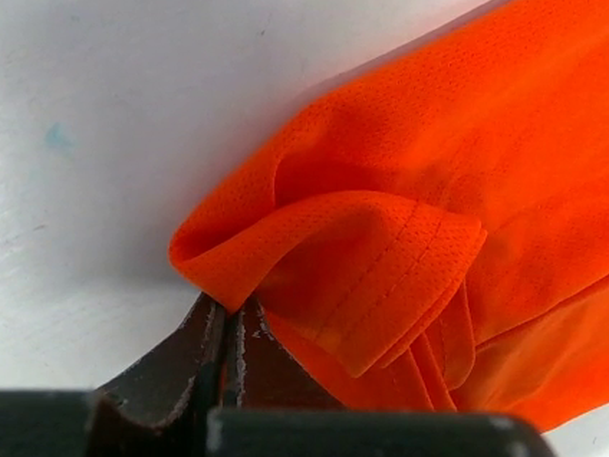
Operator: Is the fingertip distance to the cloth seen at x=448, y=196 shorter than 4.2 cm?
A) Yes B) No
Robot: B)
